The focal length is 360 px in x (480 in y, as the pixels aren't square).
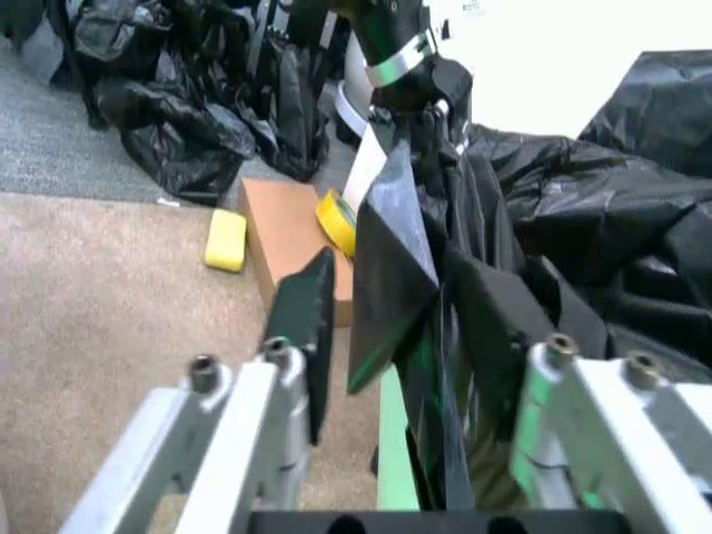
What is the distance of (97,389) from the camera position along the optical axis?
0.460 m

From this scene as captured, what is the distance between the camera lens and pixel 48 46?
72.4 cm

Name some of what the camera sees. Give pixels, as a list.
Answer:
- garbage bag [388, 256]

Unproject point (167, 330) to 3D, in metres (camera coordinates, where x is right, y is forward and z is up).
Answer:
(-0.282, 0.550, -0.072)

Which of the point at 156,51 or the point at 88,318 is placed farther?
the point at 156,51

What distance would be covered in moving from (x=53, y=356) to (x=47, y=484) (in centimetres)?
13.3

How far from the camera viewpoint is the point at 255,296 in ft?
2.185

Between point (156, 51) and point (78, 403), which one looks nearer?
point (78, 403)

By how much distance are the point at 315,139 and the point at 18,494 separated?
84.4cm

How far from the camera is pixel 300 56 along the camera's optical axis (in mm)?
963

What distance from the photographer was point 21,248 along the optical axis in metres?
0.534

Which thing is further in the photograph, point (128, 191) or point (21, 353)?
point (128, 191)

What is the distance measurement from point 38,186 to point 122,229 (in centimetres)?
15.2

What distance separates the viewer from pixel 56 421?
1.388 ft

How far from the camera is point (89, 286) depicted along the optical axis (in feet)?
1.775

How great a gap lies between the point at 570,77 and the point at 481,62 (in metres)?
0.155

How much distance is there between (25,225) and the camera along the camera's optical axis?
0.559 meters

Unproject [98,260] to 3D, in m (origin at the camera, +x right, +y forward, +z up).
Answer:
(-0.405, 0.572, 0.009)
